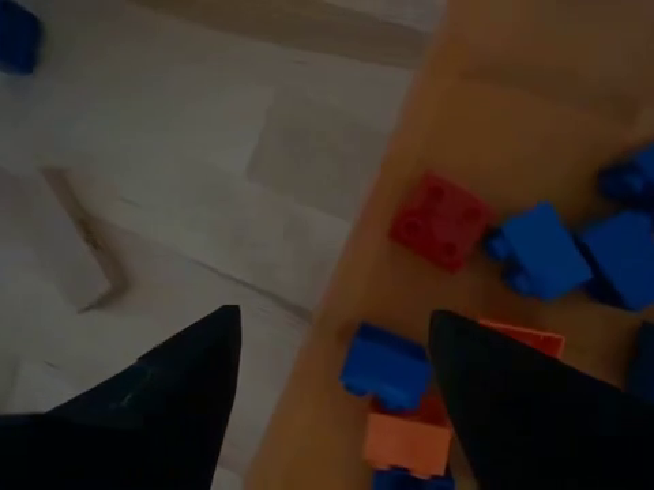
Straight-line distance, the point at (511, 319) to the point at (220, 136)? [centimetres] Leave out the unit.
16.1

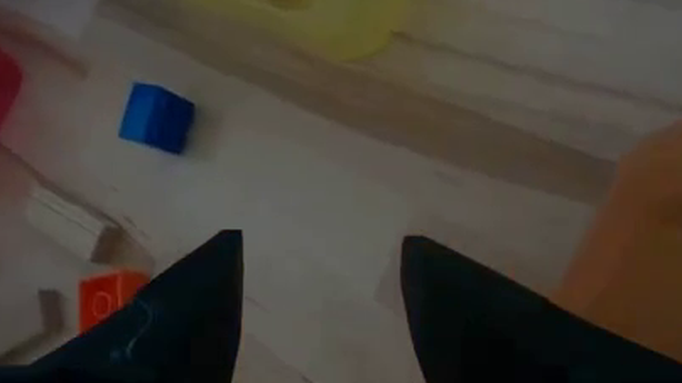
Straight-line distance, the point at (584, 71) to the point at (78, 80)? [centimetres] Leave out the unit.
30.4

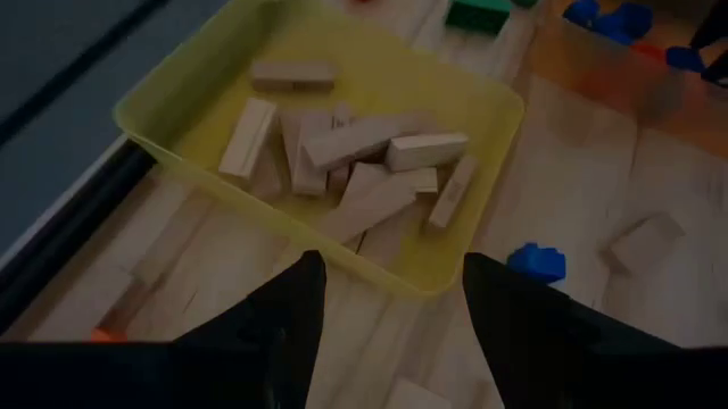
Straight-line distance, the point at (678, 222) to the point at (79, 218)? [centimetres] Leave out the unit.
51.0

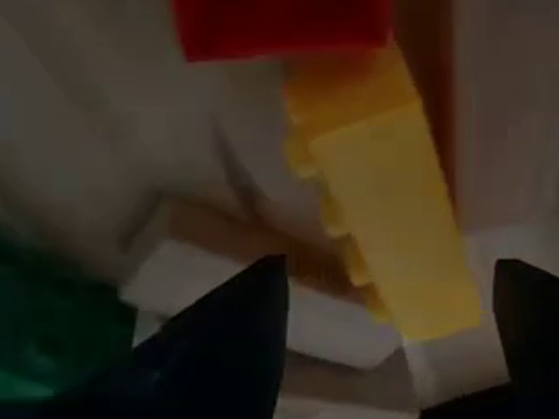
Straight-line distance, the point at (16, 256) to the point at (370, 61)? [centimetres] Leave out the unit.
9.6

